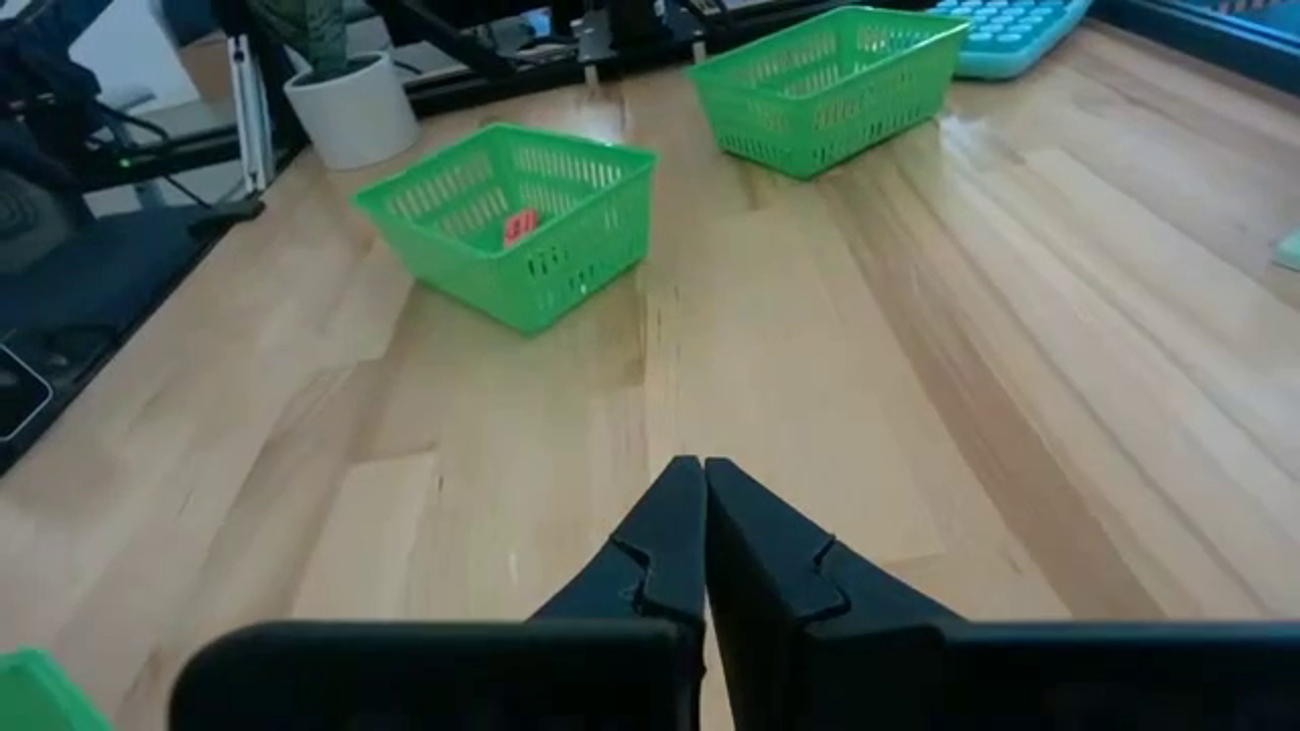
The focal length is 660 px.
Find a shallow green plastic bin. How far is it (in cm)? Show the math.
Position in the image: (841, 94)
Edge pixels: (716, 135), (962, 38)
Apparent size = √((962 − 716)² + (135 − 38)²) = 264 px
Physical size ≈ 16.0 cm
Distance = focal length × physical size ÷ apparent size = 660 × 16.0 ÷ 264 = 40.0 cm
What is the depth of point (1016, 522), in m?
0.21
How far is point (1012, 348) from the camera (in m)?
0.27
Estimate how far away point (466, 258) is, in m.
0.31
